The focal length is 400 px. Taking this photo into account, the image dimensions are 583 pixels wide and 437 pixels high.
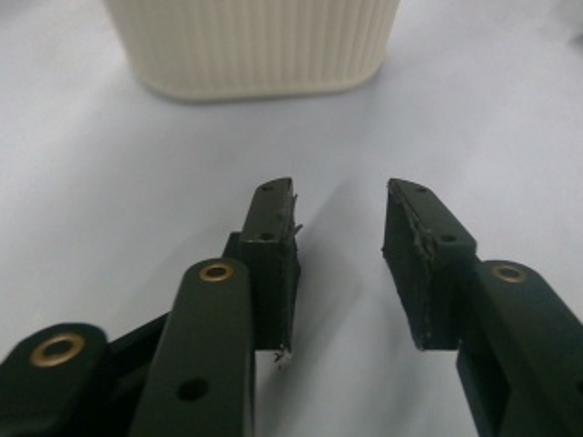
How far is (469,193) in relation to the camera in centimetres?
13.4

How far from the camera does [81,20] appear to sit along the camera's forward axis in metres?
0.165

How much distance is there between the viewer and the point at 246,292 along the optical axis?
7.0 cm

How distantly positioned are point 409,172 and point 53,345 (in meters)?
0.114

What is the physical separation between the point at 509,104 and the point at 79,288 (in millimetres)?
166

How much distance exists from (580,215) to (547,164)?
22 millimetres

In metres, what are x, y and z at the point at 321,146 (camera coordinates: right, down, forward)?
(0.011, -0.026, 0.141)

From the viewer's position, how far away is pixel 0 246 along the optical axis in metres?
0.122

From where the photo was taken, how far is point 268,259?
3.07 inches

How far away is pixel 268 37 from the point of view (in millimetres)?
128

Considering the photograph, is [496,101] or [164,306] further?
[496,101]

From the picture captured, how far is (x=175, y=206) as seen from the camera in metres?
0.129

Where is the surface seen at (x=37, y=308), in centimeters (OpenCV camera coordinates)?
(-7.1, 2.5, 11.5)

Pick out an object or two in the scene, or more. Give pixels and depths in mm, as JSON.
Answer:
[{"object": "cream pump bottle", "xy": [254, 46], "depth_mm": 130}]

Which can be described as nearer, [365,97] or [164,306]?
[164,306]

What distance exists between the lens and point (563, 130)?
148mm

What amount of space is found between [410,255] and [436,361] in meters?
0.043
